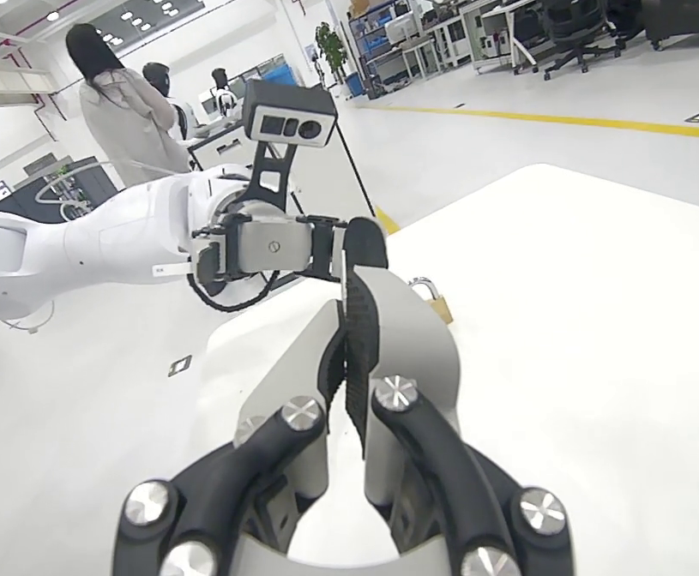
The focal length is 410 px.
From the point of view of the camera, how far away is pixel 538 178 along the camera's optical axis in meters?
0.617

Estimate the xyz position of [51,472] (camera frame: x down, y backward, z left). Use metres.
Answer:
(0.918, -1.882, 1.475)

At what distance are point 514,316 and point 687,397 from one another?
153mm

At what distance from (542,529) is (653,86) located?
3574mm

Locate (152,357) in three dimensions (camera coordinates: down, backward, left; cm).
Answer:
(42.8, -248.3, 121.4)

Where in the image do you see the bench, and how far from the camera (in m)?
[629,398], 0.283 m

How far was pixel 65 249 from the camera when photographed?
43.0cm

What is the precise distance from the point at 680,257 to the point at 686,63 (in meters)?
3.515

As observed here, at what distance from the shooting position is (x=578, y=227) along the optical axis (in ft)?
1.555

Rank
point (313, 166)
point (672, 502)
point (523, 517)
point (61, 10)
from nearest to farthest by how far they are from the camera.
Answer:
point (523, 517) < point (672, 502) < point (313, 166) < point (61, 10)

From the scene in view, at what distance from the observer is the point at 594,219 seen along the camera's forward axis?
1.558 ft

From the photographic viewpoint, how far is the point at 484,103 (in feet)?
13.435

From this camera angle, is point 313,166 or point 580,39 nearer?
point 313,166

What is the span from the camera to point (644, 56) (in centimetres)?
336.3

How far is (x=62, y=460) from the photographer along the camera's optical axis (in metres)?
1.933

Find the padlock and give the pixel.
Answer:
[437,306]

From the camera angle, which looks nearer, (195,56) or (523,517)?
(523,517)

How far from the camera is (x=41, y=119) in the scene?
5.607 m

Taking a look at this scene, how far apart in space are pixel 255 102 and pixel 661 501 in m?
0.350
